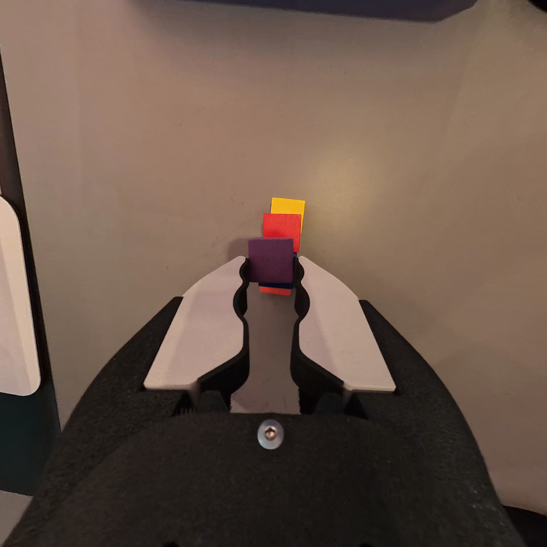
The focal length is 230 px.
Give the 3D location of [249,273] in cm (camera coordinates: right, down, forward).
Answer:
(-1.3, 0.0, 12.9)

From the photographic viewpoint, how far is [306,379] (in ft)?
0.236

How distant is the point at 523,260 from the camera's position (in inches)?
7.35

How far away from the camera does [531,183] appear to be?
0.574 feet

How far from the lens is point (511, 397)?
0.211 metres

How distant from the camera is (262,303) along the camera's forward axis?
21.8cm

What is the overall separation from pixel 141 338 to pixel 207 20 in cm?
23.6

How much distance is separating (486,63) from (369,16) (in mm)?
89

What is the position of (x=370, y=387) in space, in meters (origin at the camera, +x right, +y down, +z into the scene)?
(0.027, 0.031, 0.063)

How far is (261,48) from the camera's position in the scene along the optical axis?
175mm

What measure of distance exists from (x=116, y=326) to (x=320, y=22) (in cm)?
31.9

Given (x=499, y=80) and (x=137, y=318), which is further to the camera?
(x=137, y=318)

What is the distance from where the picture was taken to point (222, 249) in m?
0.211

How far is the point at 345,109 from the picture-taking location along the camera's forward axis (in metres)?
0.178

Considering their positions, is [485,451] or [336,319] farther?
[485,451]

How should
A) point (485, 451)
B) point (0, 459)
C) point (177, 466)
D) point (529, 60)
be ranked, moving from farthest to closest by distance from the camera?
point (0, 459), point (485, 451), point (529, 60), point (177, 466)

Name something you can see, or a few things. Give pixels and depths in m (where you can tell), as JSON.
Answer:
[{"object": "purple cube", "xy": [270, 257], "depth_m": 0.126}, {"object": "orange-red cube", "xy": [276, 291]}, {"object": "yellow cube", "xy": [288, 205], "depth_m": 0.171}, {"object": "red cube", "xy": [281, 226], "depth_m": 0.152}]

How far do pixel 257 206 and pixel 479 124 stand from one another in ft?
0.582
